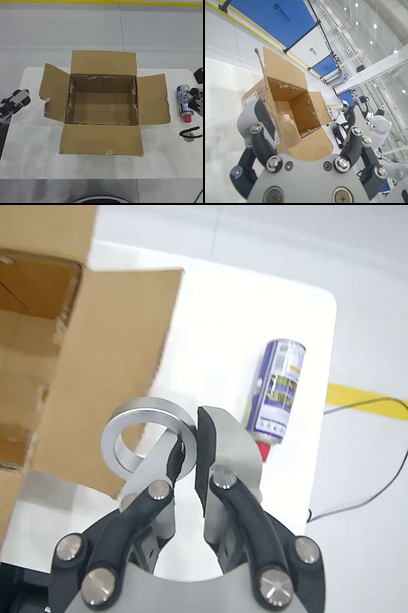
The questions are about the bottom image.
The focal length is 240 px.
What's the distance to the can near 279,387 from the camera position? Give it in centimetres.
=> That's 38 cm.
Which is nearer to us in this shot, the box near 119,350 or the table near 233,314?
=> The box is closer.
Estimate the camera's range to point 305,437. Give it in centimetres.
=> The depth is 43 cm.
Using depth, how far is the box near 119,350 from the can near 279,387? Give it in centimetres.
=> I'd say 24 cm.
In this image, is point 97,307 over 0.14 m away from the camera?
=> Yes
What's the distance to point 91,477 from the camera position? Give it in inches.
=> Point 91,477 sits about 9 in away.
